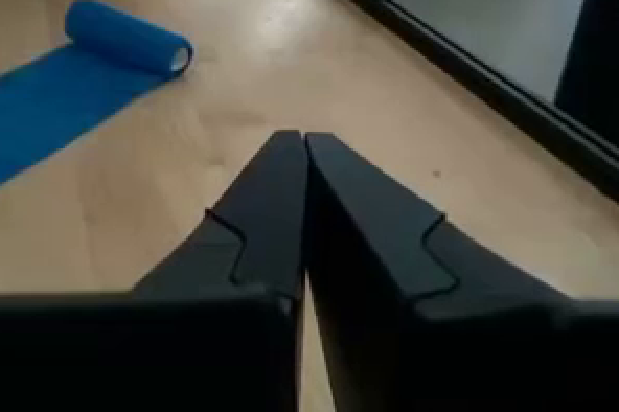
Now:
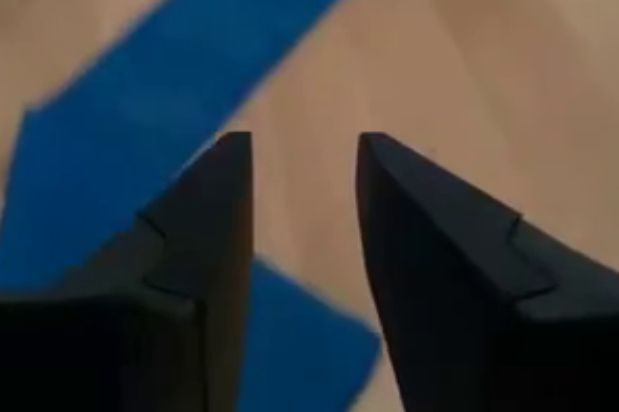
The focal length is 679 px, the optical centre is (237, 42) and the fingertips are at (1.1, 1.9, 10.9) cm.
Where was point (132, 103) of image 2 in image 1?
out of view
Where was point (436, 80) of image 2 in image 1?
[62, 260]
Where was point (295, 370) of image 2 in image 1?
out of view
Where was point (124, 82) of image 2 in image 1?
out of view
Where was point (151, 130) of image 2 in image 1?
out of view
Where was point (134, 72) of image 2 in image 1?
out of view
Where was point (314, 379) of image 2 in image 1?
out of view
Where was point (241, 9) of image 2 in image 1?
out of view
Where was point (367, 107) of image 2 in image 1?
out of view
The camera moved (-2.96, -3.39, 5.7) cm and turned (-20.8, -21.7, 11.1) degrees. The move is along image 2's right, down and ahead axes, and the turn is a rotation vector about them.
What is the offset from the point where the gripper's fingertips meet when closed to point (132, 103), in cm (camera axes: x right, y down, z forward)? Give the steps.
In image 1: out of view, so can't triangulate
Depth by eye ≈ 33.7 cm
Right of the camera = (x − centre x) × depth / focal length = (132 − 237) × 33.7 / 679 = -5.2 cm
Down from the camera = (y − centre y) × depth / focal length = (103 − 42) × 33.7 / 679 = 3.0 cm
From the fingertips = (right, down, depth) − fingertips = (-5.2, 3.0, 33.7) − (1.1, 1.9, 10.9) = (-6.3, 1.1, 22.8) cm
If I closed now, would that point be between the fingertips? no
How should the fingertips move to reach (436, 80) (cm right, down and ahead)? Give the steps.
In image 1: (62, 260)
Lens distortion: small
With the camera's turn undone = (62, 260) rotated by (20.8, 21.7, -11.1) degrees = (346, 7)
Disparity in x = 346 − 436 = -90 px
Pixels from centre = 346 − 237 = 109 px
Depth = (focal length × move right − pixels from centre × move ahead) / disparity = (679 × (-2.96) − 109 × 5.7) / (-90) = (-2009.84 − 621.3) / (-90) = -2631.14 / (-90) = 29.2 cm
Right of the camera = (x − centre x) × depth / focal length = (436 − 237) × 29.2 / 679 = 8.6 cm
Down from the camera = (y − centre y) × depth / focal length = (80 − 42) × 29.2 / 679 = 1.6 cm
From the fingertips = (right, down, depth) − fingertips = (8.6, 1.6, 29.2) − (1.1, 1.9, 10.9) = (7.5, -0.3, 18.3) cm
If I closed now, would that point be between the fingertips? no
